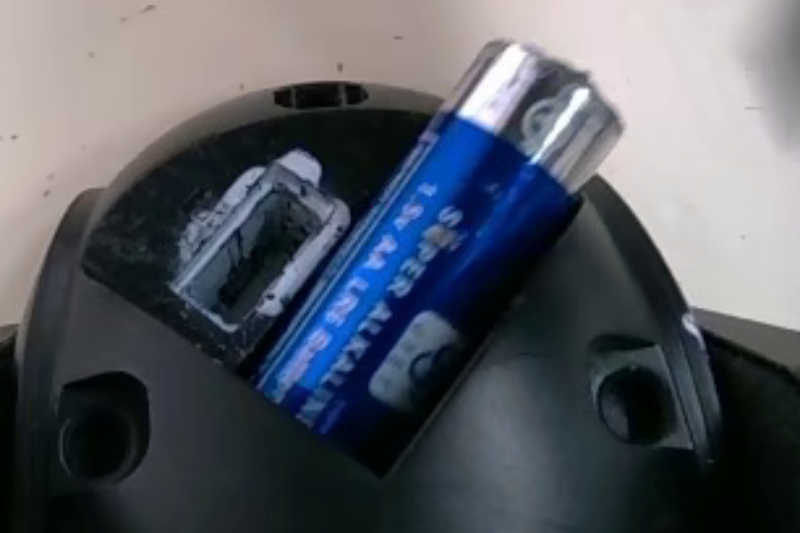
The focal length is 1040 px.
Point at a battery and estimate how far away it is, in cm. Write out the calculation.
Position in the image: (435, 267)
Endpoints: (313, 427), (574, 68)
Span in the image = √((574 − 313)² + (427 − 68)²) = 444 px
Actual span ≈ 3.6 cm
Distance from the camera = focal length × actual span / span in the image = 1040 × 3.6 / 444 = 8.4 cm
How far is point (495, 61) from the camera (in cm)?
8.4
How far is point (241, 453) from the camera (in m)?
0.076
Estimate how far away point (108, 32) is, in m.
0.116
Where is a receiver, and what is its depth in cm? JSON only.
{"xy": [260, 246], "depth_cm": 8.3}
